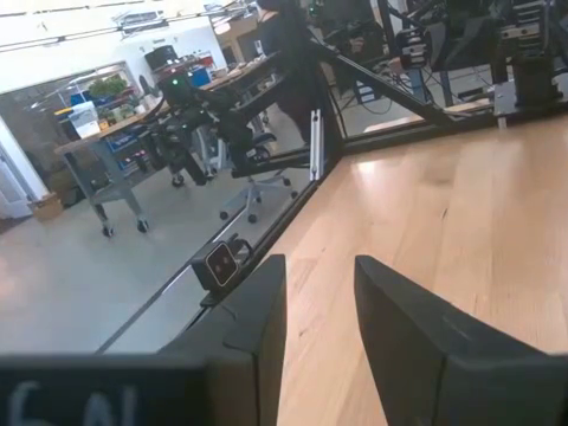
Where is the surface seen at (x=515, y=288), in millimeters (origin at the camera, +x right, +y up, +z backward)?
(186, -60, -310)

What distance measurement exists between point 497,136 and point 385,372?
62.3 cm

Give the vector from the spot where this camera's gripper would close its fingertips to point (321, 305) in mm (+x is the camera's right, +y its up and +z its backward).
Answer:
(28, -73, -271)

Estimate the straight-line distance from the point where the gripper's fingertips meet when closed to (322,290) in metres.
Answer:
0.301

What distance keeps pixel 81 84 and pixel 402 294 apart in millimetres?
4922

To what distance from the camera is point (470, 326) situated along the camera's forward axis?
69mm

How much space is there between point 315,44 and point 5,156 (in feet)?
14.608

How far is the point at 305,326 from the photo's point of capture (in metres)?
0.361

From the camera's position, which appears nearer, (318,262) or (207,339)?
(207,339)

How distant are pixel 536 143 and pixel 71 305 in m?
2.297

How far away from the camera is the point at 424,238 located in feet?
1.385

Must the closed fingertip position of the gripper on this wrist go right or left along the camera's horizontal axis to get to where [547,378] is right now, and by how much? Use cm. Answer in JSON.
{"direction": "right", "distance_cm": 2.0}

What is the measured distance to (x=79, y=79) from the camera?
165.29 inches

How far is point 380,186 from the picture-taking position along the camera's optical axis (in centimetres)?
59.1

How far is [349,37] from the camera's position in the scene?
0.714 m

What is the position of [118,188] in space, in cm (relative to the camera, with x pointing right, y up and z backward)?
(-141.6, 20.8, -327.4)

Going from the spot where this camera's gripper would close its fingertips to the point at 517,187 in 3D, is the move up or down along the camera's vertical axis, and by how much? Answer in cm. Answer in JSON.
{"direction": "up", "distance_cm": 4.8}

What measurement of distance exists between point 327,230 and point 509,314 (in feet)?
0.865

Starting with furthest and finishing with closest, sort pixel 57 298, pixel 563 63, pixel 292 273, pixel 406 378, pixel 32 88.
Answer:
pixel 32 88
pixel 57 298
pixel 563 63
pixel 292 273
pixel 406 378

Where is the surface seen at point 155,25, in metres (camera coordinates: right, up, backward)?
(-1.487, 2.173, -4.419)

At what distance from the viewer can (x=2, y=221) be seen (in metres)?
4.091

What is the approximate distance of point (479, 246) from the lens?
14.75 inches

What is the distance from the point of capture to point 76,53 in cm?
419.6

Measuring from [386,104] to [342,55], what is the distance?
126mm

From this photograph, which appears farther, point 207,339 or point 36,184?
point 36,184

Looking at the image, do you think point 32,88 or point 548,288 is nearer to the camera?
point 548,288

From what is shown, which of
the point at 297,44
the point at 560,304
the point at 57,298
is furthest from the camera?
the point at 57,298
